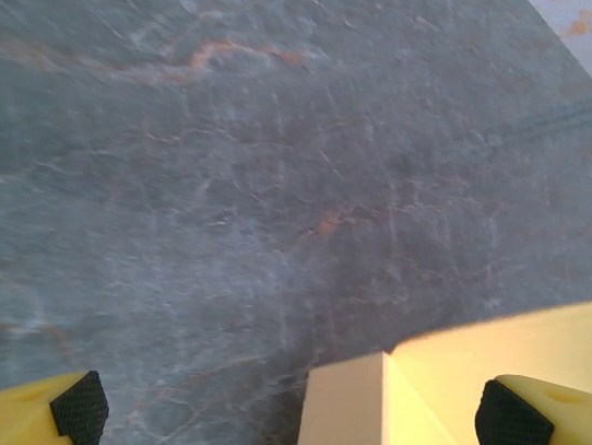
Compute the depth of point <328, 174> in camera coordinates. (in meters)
The depth is 0.261 meters.
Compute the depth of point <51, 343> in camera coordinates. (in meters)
The depth is 0.154 meters.
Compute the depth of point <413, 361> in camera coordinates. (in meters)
The depth is 0.196 meters.
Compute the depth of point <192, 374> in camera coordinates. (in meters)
The depth is 0.188 meters.
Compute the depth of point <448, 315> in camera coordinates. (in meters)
The depth is 0.326 meters.
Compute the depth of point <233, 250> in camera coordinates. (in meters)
The depth is 0.210 meters.
